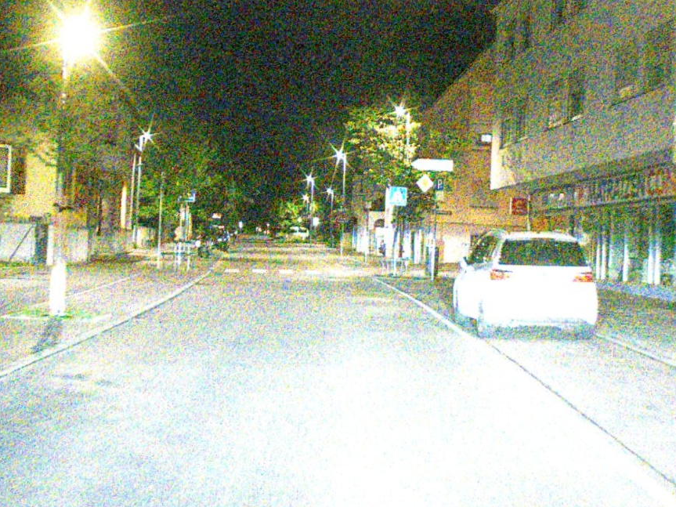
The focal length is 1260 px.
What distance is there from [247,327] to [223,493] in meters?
13.3

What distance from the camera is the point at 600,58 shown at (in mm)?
32655

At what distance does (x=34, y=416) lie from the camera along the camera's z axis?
10.7m

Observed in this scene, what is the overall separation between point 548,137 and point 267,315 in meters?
16.3

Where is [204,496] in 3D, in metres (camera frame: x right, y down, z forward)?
(-0.79, 1.37, 7.57)

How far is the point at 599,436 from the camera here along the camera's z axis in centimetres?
991

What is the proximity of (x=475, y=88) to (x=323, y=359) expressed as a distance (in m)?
47.0

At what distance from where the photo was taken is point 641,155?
2891 centimetres

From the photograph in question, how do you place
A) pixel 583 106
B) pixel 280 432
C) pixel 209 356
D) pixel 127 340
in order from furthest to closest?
pixel 583 106 → pixel 127 340 → pixel 209 356 → pixel 280 432

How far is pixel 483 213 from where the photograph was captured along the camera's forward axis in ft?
202

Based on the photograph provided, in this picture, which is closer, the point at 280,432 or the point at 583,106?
the point at 280,432

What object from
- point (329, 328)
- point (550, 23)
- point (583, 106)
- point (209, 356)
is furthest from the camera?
point (550, 23)

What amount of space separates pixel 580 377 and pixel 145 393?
4.82m

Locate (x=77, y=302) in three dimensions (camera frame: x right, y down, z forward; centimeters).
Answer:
(-516, 93, 2531)

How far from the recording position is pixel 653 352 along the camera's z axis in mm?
16653

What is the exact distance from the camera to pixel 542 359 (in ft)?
52.1

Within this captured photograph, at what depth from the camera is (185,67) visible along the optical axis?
148ft

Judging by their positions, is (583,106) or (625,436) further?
(583,106)

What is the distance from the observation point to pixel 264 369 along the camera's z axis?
14597mm

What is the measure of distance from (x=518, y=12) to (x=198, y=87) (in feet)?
37.8

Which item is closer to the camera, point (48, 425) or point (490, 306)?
point (48, 425)

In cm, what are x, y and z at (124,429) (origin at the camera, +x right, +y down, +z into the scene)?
(-168, 132, 1006)

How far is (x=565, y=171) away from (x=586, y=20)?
4140 millimetres
